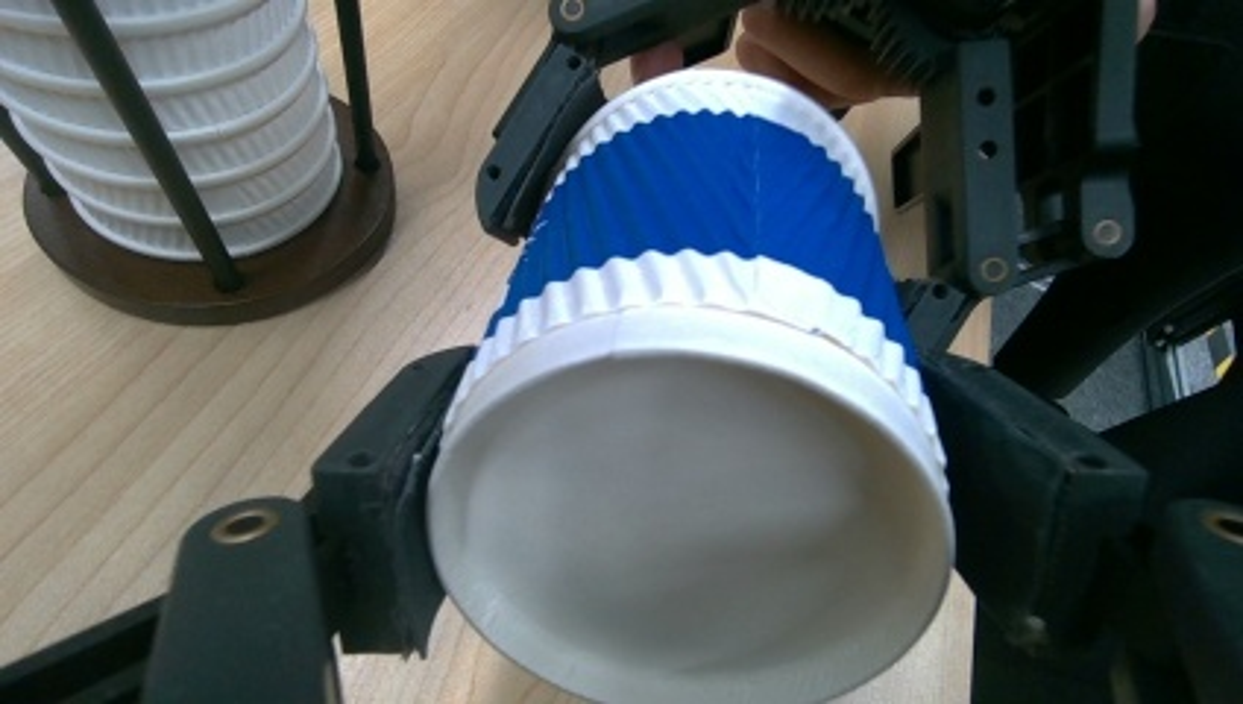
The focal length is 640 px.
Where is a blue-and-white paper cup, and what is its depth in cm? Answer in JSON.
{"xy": [687, 520], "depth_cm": 6.9}
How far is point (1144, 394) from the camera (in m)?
1.27
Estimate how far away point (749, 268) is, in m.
0.07
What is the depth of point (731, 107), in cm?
9.8
